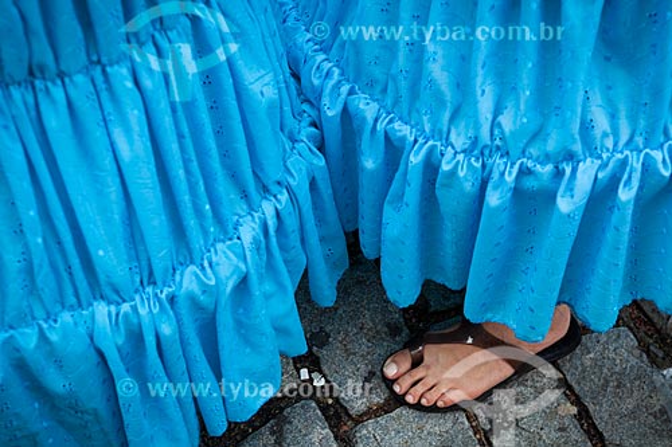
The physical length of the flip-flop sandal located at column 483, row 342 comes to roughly 0.24m.
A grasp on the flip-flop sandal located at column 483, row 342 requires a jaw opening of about 0.09m.
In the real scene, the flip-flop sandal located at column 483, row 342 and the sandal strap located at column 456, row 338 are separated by 0.03m, point to point.
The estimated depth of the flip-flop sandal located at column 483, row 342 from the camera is 1.39m.
